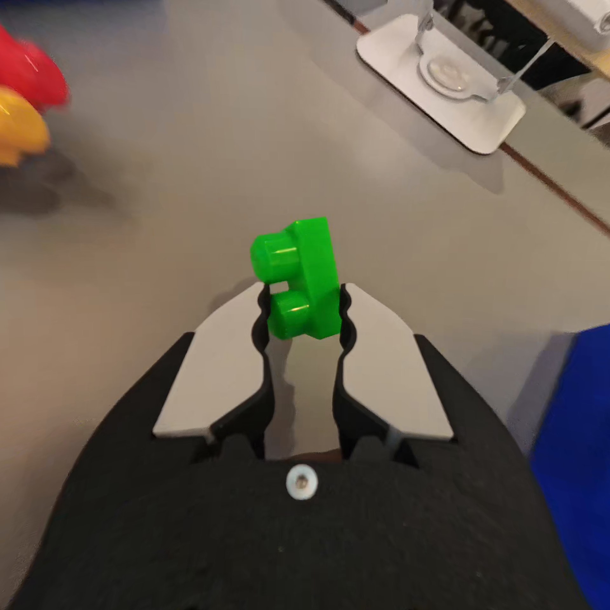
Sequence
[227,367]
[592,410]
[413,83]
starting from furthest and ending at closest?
[413,83] → [592,410] → [227,367]

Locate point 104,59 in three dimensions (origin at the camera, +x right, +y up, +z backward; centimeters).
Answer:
(-19.1, 23.3, -24.3)

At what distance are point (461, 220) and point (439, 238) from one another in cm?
4.2

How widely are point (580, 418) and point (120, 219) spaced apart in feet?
1.282

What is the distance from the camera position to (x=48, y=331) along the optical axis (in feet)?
0.558

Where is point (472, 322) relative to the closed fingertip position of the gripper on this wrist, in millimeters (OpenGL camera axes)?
(159, -26, -99)

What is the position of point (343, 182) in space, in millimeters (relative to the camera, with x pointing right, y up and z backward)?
(40, 126, -263)

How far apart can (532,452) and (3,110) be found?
41.5 centimetres

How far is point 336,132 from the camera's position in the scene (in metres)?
0.281

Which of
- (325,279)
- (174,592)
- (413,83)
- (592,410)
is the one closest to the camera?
(174,592)

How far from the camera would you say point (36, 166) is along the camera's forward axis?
0.657 feet

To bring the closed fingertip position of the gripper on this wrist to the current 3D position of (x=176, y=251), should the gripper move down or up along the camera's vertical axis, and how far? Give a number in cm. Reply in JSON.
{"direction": "up", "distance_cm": 3.4}

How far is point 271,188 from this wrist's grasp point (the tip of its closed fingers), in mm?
143

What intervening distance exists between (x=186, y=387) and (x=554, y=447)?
275mm

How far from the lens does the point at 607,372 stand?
20.6 cm

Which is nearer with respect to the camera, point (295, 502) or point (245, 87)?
point (295, 502)

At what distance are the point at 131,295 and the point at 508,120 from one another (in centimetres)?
50.4

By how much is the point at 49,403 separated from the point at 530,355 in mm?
383

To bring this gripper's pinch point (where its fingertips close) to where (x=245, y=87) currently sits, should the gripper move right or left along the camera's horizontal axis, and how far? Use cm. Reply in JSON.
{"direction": "left", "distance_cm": 6.3}

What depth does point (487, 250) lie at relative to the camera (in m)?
0.276

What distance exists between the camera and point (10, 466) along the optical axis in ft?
0.481

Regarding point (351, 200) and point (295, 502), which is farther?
point (351, 200)

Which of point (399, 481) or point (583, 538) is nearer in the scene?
point (399, 481)

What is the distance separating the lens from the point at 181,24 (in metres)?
0.278

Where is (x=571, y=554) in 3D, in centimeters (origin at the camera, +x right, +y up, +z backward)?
(15.2, -14.2, -14.6)

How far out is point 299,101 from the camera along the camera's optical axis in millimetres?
283

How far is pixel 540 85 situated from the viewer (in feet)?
3.968
